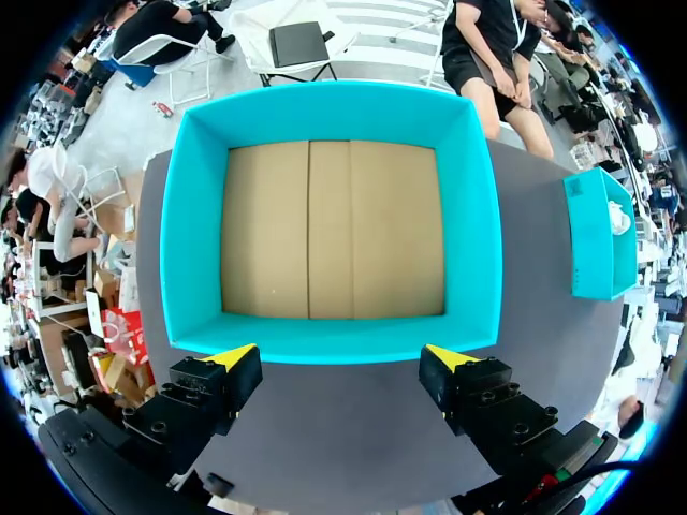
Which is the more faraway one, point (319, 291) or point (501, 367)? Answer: The farther one is point (319, 291).
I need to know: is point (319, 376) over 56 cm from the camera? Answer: No.
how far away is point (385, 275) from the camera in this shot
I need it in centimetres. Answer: Close to 33.1 cm.
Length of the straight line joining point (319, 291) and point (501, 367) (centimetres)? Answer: 28.4 cm
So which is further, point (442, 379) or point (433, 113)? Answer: Point (433, 113), it's more distant.
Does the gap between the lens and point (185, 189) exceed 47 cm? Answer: No.
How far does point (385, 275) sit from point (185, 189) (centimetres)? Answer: 30.3 cm
